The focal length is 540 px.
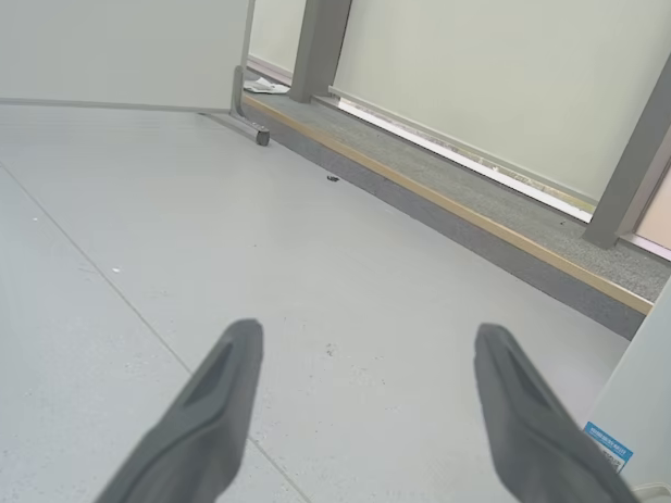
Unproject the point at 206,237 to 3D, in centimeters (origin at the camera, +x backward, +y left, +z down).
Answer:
(-131.9, 30.7, -3.2)

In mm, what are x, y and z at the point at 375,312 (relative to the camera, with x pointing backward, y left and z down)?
(-1173, -88, 134)

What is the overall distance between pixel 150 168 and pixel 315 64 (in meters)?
0.916

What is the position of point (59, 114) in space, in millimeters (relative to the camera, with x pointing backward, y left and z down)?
(-1918, 934, -464)

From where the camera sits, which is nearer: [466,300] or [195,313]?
[195,313]

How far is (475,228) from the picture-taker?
166.5 cm

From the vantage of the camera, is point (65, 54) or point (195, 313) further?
point (65, 54)

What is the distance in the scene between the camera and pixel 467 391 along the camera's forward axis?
979 mm

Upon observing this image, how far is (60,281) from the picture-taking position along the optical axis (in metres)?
1.016

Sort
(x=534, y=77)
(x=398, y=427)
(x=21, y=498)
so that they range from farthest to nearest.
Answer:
(x=534, y=77), (x=398, y=427), (x=21, y=498)

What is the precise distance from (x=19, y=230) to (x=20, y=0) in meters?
0.858

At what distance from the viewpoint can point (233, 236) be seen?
1.353 m

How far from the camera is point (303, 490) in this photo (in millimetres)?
703

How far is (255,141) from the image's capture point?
84.59 inches

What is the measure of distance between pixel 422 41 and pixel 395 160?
0.468 metres

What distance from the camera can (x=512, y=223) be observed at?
156.6 centimetres

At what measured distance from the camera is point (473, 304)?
1.311 metres

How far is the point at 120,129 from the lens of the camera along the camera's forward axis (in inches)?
75.48

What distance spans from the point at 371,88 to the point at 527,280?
3.489 feet

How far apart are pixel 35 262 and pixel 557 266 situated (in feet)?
3.993

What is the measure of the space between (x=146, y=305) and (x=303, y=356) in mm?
303

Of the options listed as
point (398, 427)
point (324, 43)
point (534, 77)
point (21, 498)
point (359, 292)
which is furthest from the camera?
point (324, 43)

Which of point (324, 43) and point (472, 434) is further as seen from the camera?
point (324, 43)
